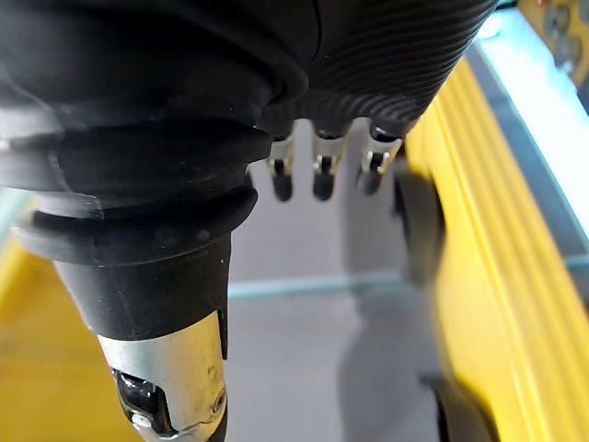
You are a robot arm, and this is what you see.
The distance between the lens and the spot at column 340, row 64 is 3 inches.
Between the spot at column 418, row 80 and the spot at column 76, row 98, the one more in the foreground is the spot at column 76, row 98.
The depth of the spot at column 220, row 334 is 3 inches.
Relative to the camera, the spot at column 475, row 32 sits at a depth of 3 inches.
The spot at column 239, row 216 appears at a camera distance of 3 inches.
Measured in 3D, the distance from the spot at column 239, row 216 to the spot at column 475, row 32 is 3 inches.
